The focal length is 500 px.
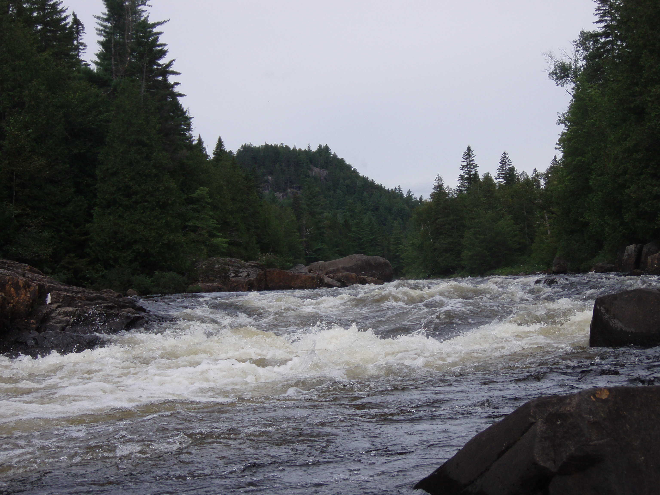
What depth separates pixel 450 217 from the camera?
61875 mm

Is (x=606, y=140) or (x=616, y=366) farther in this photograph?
(x=606, y=140)

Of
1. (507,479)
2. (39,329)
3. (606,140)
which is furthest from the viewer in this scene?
(606,140)

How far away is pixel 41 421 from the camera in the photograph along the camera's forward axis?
5.27 meters

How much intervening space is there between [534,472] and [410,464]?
1219 millimetres

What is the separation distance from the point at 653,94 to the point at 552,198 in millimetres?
15607

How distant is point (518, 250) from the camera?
5669cm

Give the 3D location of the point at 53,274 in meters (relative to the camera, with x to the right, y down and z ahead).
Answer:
(-12.04, 1.18, 21.75)

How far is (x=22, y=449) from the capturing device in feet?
14.3

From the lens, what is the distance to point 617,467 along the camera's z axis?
2.62 meters

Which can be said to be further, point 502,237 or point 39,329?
point 502,237

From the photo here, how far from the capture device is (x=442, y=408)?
5262 mm

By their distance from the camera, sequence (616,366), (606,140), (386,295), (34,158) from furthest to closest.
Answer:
(606,140)
(34,158)
(386,295)
(616,366)

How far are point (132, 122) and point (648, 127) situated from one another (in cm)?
2632

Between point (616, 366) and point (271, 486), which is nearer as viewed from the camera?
point (271, 486)

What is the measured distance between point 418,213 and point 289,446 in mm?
62335

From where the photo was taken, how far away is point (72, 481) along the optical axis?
360 cm

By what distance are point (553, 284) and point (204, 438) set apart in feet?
57.8

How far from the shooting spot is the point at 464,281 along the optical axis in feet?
90.6

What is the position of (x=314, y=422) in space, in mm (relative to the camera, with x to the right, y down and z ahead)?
(-154, 1761, 5023)

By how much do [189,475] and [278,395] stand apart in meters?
2.77

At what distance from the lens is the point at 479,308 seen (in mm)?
13969

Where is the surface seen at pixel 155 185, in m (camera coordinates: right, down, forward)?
(-9.79, -3.48, 28.06)
